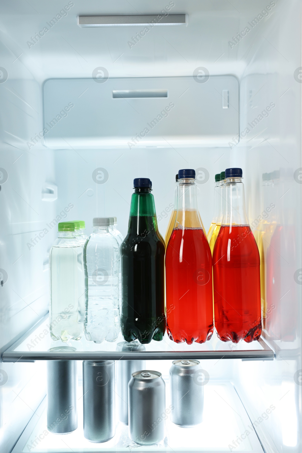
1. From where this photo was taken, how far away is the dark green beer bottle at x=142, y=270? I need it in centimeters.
76.0cm.
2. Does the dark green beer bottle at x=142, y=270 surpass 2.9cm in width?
Yes.
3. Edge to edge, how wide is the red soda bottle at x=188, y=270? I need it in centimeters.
7.6cm.
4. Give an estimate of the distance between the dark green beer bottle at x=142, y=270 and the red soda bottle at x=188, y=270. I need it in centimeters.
7.8cm.
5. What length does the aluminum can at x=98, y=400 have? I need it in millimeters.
148mm.
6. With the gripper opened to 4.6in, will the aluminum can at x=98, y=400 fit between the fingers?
Yes.
